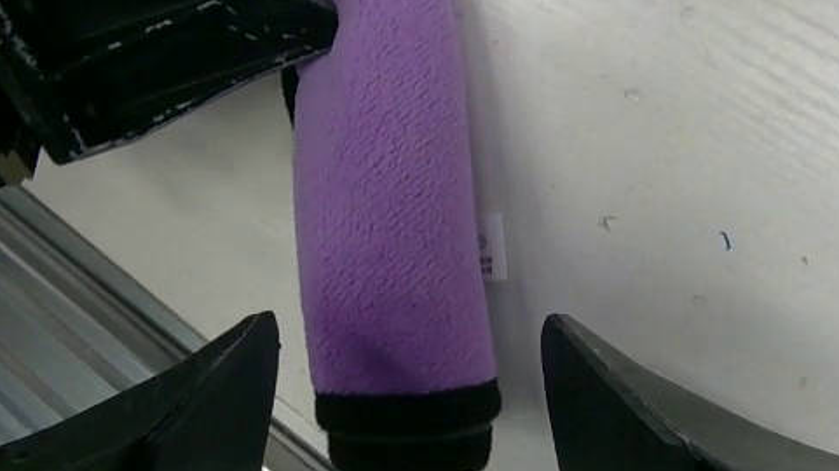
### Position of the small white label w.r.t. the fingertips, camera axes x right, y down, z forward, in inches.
(1.0, -0.8, 2.3)

